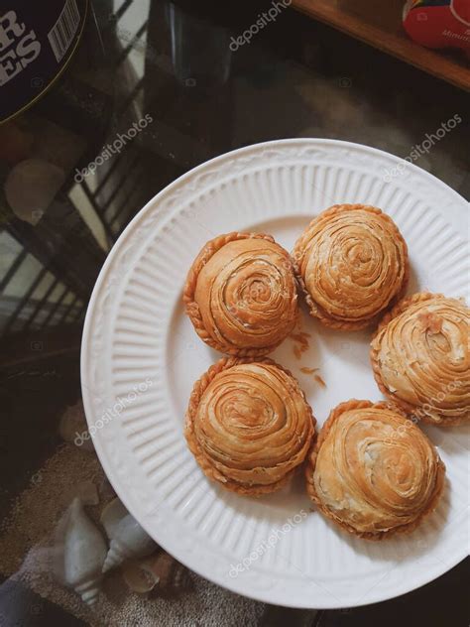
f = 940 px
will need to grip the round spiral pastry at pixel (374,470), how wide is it Something like 7.2 centimeters.
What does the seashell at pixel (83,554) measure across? My estimate is 2.5 centimeters.
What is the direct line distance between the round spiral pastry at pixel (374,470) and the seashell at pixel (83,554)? approx 17.7 centimeters
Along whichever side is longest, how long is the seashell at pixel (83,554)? Roughly 6.1 centimeters at its longest.
